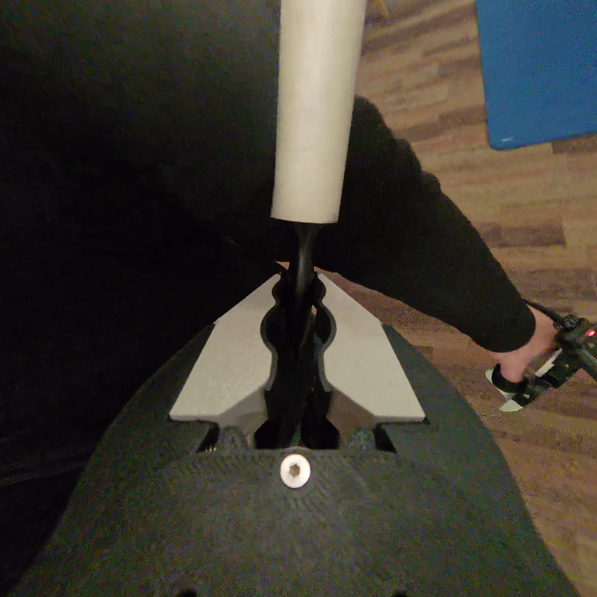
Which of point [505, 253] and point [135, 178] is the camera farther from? point [505, 253]
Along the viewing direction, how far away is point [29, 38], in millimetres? 101
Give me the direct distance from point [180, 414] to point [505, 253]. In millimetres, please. 1513
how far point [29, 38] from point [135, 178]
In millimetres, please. 62
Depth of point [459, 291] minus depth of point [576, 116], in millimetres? -995
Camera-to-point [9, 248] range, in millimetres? 120
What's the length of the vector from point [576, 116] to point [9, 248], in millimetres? 2079
